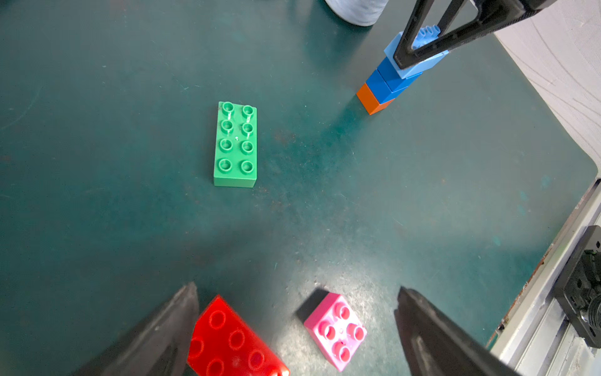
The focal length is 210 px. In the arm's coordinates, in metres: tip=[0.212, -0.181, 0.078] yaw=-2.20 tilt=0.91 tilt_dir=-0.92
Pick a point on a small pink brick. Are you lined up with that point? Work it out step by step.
Small pink brick: at (335, 326)
Going straight down, the gripper lands at: (267, 291)
Gap right in the picture ≈ 0.042 m
Gap up in the picture ≈ -0.020 m
Picture right, in the arm's axes = (cos(yaw), sin(yaw)) = (cos(-2.20), sin(-2.20)) = (-0.589, -0.808)
Picture up, in the arm's axes = (-sin(yaw), cos(yaw)) = (0.808, -0.589)
Move = gap right × picture right + gap up × picture up = 0.042 × (-0.589, -0.808) + (-0.020) × (0.808, -0.589) = (-0.041, -0.022) m
Goal = tip + move = (0.212, -0.181) + (-0.041, -0.022) = (0.171, -0.203) m
Length of the move = √((-0.041)² + (-0.022)²) = 0.047 m
Lined up (within 0.02 m)? 0.047 ≥ 0.02, so no
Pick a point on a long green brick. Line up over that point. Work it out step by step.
Long green brick: at (234, 169)
Going straight down, the gripper lands at: (267, 291)
Gap right in the picture ≈ -0.032 m
Gap up in the picture ≈ 0.080 m
Picture right, in the arm's axes = (cos(yaw), sin(yaw)) = (cos(-2.20), sin(-2.20)) = (-0.589, -0.808)
Picture up, in the arm's axes = (-sin(yaw), cos(yaw)) = (0.808, -0.589)
Move = gap right × picture right + gap up × picture up = -0.032 × (-0.589, -0.808) + 0.080 × (0.808, -0.589) = (0.083, -0.021) m
Goal = tip + move = (0.212, -0.181) + (0.083, -0.021) = (0.295, -0.202) m
Length of the move = √(0.083² + (-0.021)²) = 0.086 m
Lined up before the move (within 0.02 m)? 0.086 ≥ 0.02, so no
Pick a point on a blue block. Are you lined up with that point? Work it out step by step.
Blue block: at (395, 82)
Going straight down, the gripper lands at: (267, 291)
Gap right in the picture ≈ 0.114 m
Gap up in the picture ≈ 0.180 m
Picture right, in the arm's axes = (cos(yaw), sin(yaw)) = (cos(-2.20), sin(-2.20)) = (-0.589, -0.808)
Picture up, in the arm's axes = (-sin(yaw), cos(yaw)) = (0.808, -0.589)
Move = gap right × picture right + gap up × picture up = 0.114 × (-0.589, -0.808) + 0.180 × (0.808, -0.589) = (0.078, -0.198) m
Goal = tip + move = (0.212, -0.181) + (0.078, -0.198) = (0.290, -0.379) m
Length of the move = √(0.078² + (-0.198)²) = 0.213 m
Lined up (within 0.02 m)? 0.213 ≥ 0.02, so no
